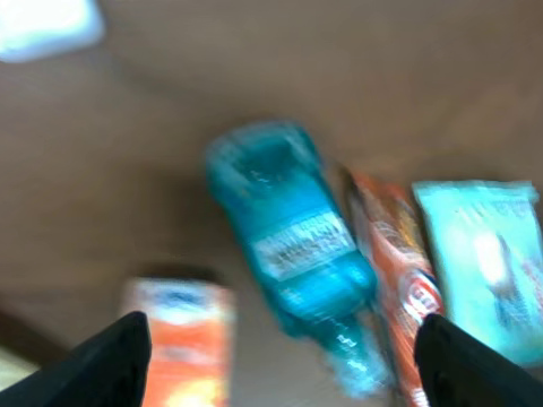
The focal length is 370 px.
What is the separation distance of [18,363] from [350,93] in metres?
0.30

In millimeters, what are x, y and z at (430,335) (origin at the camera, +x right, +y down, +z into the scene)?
(40, 33, 90)

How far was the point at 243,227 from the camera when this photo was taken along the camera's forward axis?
0.23m

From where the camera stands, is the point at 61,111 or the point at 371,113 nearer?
the point at 61,111

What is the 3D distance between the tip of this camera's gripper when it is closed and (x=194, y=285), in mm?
130

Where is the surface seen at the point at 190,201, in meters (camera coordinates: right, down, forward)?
(-0.057, -0.001, 0.261)

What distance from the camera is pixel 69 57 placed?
29.0 centimetres

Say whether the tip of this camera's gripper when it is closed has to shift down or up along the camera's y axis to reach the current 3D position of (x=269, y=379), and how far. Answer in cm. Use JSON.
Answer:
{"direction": "down", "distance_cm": 7.6}

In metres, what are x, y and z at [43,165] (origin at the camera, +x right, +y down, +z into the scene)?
(-0.158, -0.026, 0.258)

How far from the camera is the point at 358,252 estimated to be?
228mm

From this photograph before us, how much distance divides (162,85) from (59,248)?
0.466 ft

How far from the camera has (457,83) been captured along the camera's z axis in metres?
0.33

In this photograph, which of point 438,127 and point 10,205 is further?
point 438,127

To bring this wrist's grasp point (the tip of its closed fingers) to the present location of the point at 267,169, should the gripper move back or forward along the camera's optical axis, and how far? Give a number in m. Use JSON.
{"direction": "forward", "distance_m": 0.142}

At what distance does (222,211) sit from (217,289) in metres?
0.06

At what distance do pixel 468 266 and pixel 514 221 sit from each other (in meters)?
0.05

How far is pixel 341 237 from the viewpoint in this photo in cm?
22.8

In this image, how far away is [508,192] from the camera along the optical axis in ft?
0.85

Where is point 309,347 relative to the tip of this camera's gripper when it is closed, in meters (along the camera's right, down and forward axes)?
(0.023, 0.060, 0.142)

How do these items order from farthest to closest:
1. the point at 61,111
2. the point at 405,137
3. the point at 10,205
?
the point at 405,137 > the point at 61,111 > the point at 10,205

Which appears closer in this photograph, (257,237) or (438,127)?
(257,237)

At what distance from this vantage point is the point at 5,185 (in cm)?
25.0

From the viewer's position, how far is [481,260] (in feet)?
0.78

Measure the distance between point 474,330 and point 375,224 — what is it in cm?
9.0

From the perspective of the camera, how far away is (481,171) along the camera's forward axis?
11.79 inches

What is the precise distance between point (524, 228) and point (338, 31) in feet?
0.74

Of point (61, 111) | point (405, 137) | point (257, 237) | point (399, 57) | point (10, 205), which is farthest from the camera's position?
point (399, 57)
